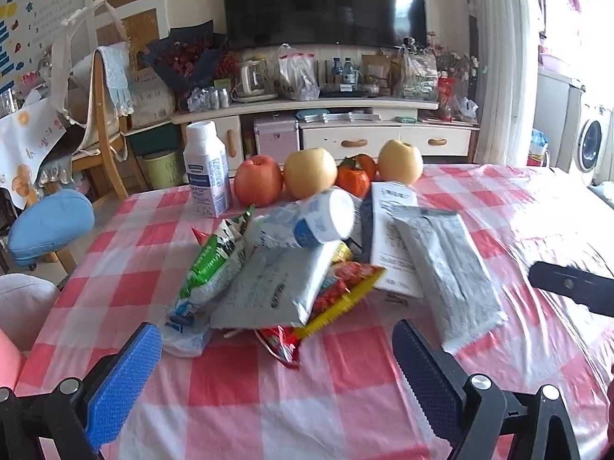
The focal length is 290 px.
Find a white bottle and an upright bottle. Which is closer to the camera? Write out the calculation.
White bottle: at (306, 225), depth ~ 20.5 cm
Upright bottle: at (207, 169), depth ~ 37.0 cm
Comparison: 20.5 < 37.0
Answer: white bottle
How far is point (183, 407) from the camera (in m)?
0.187
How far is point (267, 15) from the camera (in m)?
1.195
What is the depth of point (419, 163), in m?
0.425
